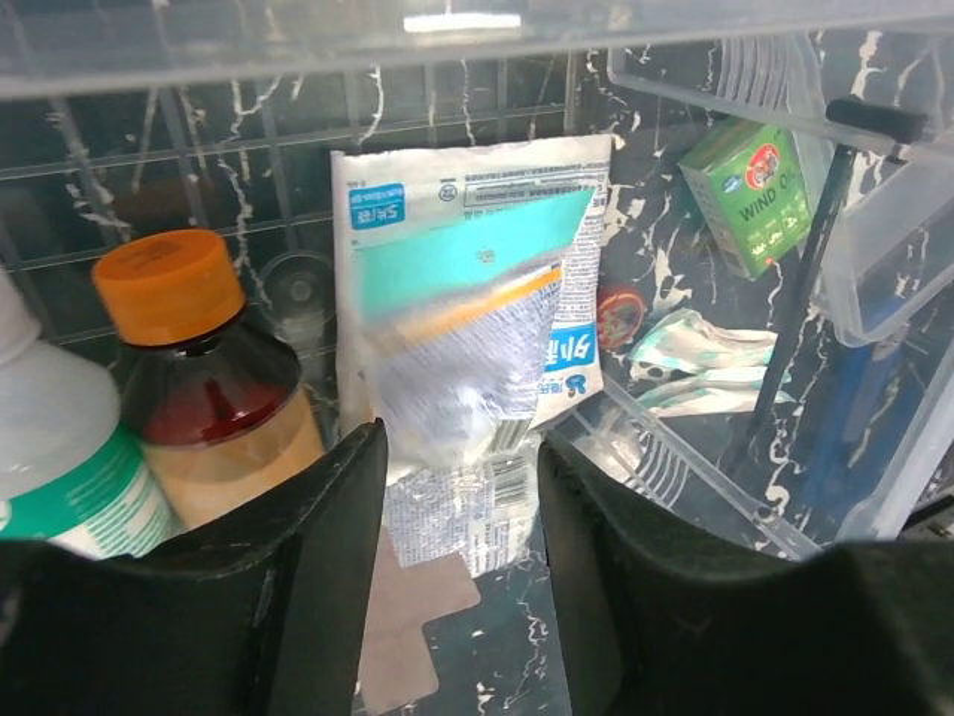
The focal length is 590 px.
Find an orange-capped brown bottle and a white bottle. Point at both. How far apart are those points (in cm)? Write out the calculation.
Orange-capped brown bottle: at (201, 373), depth ~ 13.5 cm
White bottle: at (58, 479), depth ~ 12.8 cm
Difference in the image plane ~ 3.7 cm
Depth difference = 13.5 - 12.8 = 0.7 cm
Distance = sqrt(difference in the image plane**2 + depth difference**2) = sqrt(3.7**2 + 0.7**2) = 3.8 cm
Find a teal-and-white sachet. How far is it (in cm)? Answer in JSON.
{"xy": [477, 299], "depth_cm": 15.5}
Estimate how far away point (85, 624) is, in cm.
4.0
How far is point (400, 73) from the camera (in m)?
0.154
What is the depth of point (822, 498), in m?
0.386
